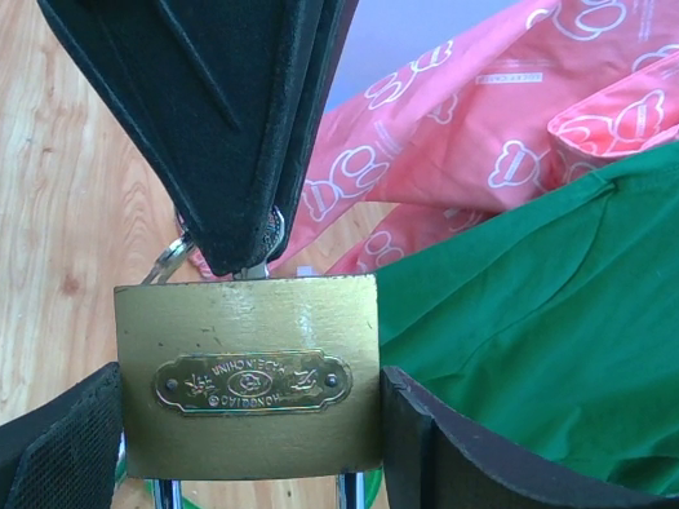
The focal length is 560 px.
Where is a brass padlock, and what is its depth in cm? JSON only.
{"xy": [249, 364], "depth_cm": 13.7}
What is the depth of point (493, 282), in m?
0.352
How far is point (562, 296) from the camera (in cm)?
35.7
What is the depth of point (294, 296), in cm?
13.8
